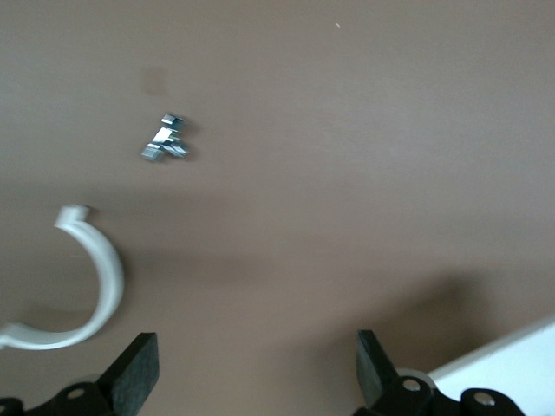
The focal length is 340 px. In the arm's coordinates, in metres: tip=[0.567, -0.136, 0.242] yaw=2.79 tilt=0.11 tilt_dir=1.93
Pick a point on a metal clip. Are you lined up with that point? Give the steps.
Metal clip: pixel (166, 139)
Spot straight below the gripper: (257, 229)
Offset right in the picture: about -0.096 m
Offset up in the picture: about 0.108 m
Picture right, in the arm's axes = (cos(yaw), sin(yaw)) = (cos(2.79), sin(2.79)) = (-0.939, 0.344)
Picture up, in the arm's axes = (-sin(yaw), cos(yaw)) = (-0.344, -0.939)
Move = offset right * picture right + offset up * picture up = -0.096 * (-0.939, 0.344) + 0.108 * (-0.344, -0.939) = (0.053, -0.134) m
New position = tip + move = (0.567, -0.136) + (0.053, -0.134) = (0.620, -0.270) m
Length of the move = sqrt(0.053^2 + (-0.134)^2) = 0.144 m
Lined up (within 0.02 m)? 0.144 >= 0.02, so no
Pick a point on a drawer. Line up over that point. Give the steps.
Drawer: pixel (512, 364)
Spot straight below the gripper: (257, 229)
Offset right in the picture: about 0.215 m
Offset up in the picture: about -0.092 m
Picture right, in the arm's axes = (cos(yaw), sin(yaw)) = (cos(2.79), sin(2.79)) = (-0.939, 0.344)
Picture up, in the arm's axes = (-sin(yaw), cos(yaw)) = (-0.344, -0.939)
Move = offset right * picture right + offset up * picture up = 0.215 * (-0.939, 0.344) + (-0.092) * (-0.344, -0.939) = (-0.170, 0.160) m
New position = tip + move = (0.567, -0.136) + (-0.170, 0.160) = (0.397, 0.024) m
Length of the move = sqrt((-0.170)^2 + 0.160^2) = 0.233 m
Lined up before the move (within 0.02 m)? 0.233 >= 0.02, so no
